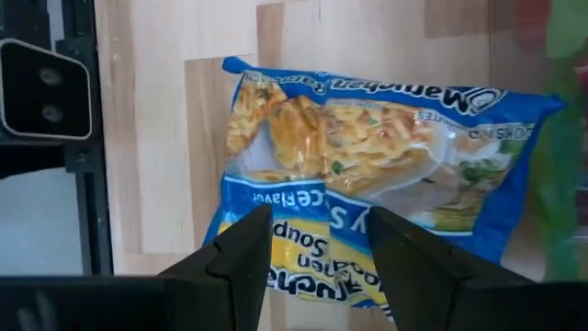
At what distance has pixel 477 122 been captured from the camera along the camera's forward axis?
9.9 centimetres

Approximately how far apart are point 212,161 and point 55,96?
0.08 m

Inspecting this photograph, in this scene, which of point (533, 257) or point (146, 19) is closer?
point (533, 257)

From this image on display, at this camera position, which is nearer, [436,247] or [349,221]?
[436,247]

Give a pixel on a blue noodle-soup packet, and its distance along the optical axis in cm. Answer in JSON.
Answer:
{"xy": [368, 175], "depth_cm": 10.7}

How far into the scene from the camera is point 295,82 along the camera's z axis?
0.439ft

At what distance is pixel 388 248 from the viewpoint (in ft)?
0.29

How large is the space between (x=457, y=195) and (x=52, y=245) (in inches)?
9.03

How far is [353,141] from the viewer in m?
0.11

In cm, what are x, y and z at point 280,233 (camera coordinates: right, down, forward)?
(-0.6, 3.1, 13.8)

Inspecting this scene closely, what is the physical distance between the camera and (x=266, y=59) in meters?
0.16

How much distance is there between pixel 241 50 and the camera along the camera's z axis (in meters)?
0.16

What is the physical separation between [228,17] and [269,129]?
7.5 cm

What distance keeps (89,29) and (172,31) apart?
5.3 cm

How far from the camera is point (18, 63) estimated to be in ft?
0.44

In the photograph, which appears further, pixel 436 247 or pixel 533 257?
pixel 533 257

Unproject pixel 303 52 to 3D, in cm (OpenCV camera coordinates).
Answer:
(0.5, -6.0, 15.7)

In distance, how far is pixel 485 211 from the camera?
0.374ft
